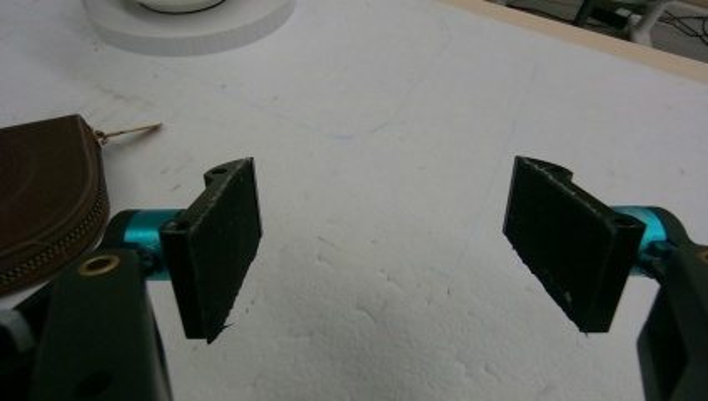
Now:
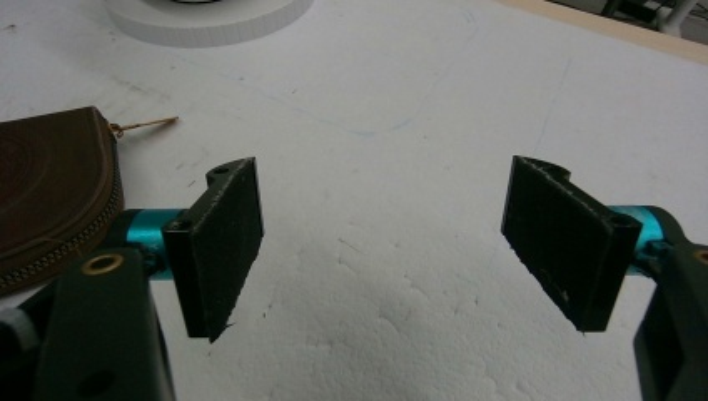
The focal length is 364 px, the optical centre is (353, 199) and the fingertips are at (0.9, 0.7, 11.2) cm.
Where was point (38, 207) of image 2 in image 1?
[25, 212]
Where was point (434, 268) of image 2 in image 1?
[409, 262]
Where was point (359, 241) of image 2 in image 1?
[338, 239]
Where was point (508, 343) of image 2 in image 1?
[477, 329]
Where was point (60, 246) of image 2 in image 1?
[47, 249]
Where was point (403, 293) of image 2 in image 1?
[379, 286]
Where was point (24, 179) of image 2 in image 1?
[10, 185]
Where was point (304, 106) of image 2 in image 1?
[285, 112]
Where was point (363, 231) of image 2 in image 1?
[341, 229]
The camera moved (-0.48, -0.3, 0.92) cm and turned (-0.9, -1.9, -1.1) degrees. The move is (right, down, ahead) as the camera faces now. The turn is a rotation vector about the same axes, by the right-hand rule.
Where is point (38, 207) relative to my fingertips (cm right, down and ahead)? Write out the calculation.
Same point in image 1: (25, 212)
Lens distortion: small
Corrected for the turn = (25, 212) rotated by (0.9, 1.9, 1.1) degrees = (46, 200)
Parallax in x = 46 − 38 = 8 px, too small to triangulate
Depth by eye ≈ 14.5 cm
Right of the camera ≈ -12.7 cm
Down from the camera ≈ 0.3 cm
From the fingertips = (right, down, depth) − fingertips = (-12.7, 0.3, 14.5) − (0.9, 0.7, 11.2) = (-13.6, -0.4, 3.3) cm
Between the fingers? no
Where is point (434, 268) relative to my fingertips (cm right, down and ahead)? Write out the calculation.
Same point in image 1: (409, 262)
Lens distortion: small
Corrected for the turn = (409, 262) rotated by (0.9, 1.9, 1.1) degrees = (420, 258)
Parallax in x = 420 − 434 = -14 px
Pixels from centre = 420 − 353 = 67 px
Depth = (focal length × move right − pixels from centre × move ahead) ÷ parallax = (364 × (-0.48) − 67 × 0.92) ÷ (-14) = (-174.72 − 61.64) ÷ (-14) = -236.36 ÷ (-14) = 16.9 cm
Right of the camera = (x − centre x) × depth ÷ focal length = (434 − 353) × 16.9 ÷ 364 = 3.8 cm
Down from the camera = (y − centre y) × depth ÷ focal length = (268 − 199) × 16.9 ÷ 364 = 3.2 cm
From the fingertips = (right, down, depth) − fingertips = (3.8, 3.2, 16.9) − (0.9, 0.7, 11.2) = (2.9, 2.5, 5.7) cm
Between the fingers? no
